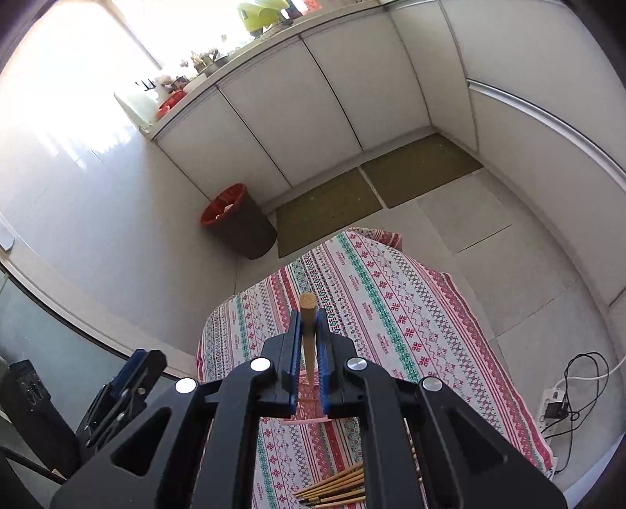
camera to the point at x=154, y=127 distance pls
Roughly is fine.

The depth is 0.81 m.

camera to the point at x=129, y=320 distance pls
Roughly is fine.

The depth is 0.53 m.

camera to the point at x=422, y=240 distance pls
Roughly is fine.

The depth is 0.75 m.

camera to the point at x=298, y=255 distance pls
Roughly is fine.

The depth is 1.01 m.

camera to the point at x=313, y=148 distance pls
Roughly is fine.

The depth is 1.05 m.

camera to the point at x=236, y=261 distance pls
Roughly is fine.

The depth is 1.19 m.

